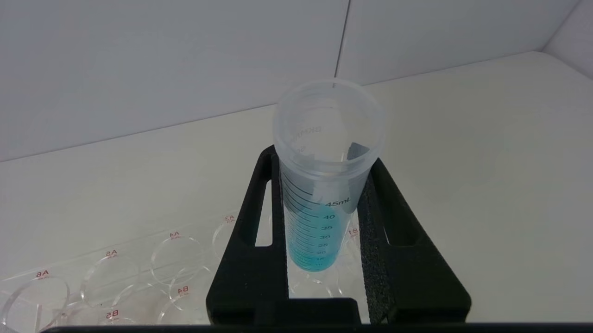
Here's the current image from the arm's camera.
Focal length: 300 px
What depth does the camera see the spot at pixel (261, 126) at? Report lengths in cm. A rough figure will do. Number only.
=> 37
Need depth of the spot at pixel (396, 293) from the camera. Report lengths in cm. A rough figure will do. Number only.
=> 7
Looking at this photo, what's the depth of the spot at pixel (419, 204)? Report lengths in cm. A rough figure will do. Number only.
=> 31
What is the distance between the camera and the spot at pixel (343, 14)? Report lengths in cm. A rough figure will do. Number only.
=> 31
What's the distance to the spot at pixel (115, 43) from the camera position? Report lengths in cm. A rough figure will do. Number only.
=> 26
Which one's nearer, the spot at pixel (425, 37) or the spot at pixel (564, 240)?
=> spot at pixel (564, 240)
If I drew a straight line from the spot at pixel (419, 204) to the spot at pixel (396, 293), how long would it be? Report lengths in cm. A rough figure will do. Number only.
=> 27
